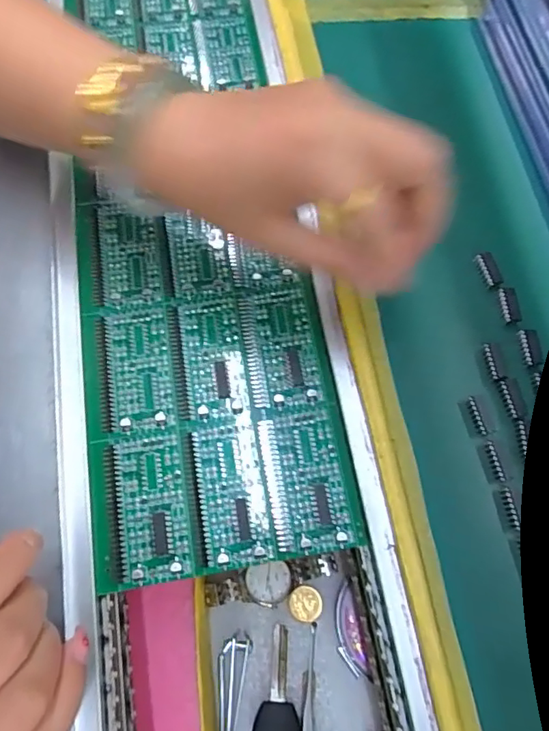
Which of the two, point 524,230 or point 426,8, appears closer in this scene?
point 524,230

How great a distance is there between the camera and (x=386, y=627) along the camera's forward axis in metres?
0.23

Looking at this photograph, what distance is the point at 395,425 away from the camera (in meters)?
0.24

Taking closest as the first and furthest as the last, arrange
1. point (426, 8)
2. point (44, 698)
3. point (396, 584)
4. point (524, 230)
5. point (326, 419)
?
point (44, 698) → point (396, 584) → point (326, 419) → point (524, 230) → point (426, 8)

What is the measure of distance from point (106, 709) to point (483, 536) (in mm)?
183

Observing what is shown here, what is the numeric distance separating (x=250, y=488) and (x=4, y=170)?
22.0cm

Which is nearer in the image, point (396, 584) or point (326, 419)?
point (396, 584)

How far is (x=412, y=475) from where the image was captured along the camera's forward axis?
0.770ft

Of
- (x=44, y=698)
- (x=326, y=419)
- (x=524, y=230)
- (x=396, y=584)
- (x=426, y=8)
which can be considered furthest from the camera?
(x=426, y=8)

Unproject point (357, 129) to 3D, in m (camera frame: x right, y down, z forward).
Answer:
(0.029, -0.083, 0.178)

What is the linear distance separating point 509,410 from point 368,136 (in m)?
0.15

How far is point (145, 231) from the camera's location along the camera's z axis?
0.953 feet

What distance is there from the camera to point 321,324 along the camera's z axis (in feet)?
0.89

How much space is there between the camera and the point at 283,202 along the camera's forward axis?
19.0cm

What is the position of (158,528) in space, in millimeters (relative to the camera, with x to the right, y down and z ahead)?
(-54, 76, 238)

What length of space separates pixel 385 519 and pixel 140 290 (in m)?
0.17

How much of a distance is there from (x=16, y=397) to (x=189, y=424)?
83mm

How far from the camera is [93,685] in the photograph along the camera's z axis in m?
0.21

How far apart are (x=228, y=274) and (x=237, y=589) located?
180 millimetres

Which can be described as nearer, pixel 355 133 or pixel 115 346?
pixel 355 133

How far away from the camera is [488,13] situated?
1.109 ft

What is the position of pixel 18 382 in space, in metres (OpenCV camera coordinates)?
(-0.125, 0.008, 0.247)

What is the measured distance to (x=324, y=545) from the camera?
23.8cm
